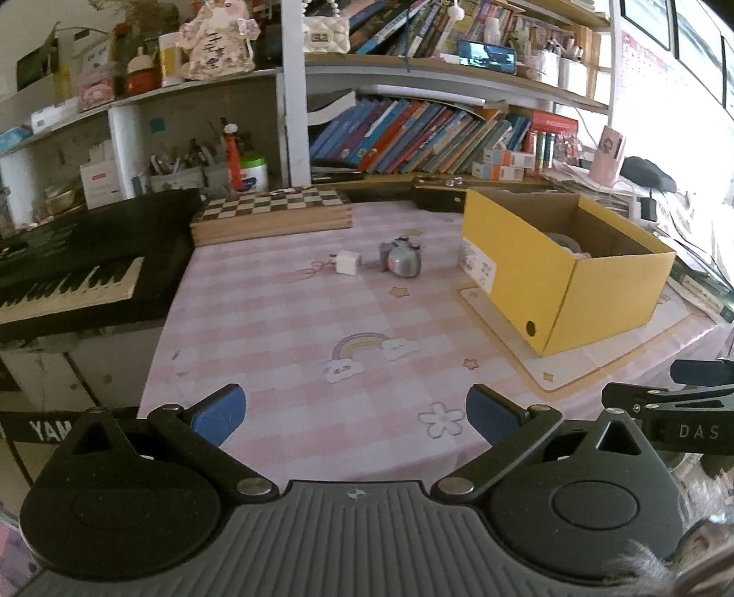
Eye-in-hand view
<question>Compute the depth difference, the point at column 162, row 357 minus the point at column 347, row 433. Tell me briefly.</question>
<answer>By about 6.6 centimetres.</answer>
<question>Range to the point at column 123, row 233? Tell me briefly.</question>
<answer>I'd say 52.7 centimetres.</answer>
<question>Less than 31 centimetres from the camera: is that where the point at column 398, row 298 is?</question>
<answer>No.</answer>
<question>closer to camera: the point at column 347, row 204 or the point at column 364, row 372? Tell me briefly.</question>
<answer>Should be the point at column 364, row 372.</answer>
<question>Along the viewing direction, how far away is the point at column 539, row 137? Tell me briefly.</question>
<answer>Around 81.6 centimetres.</answer>
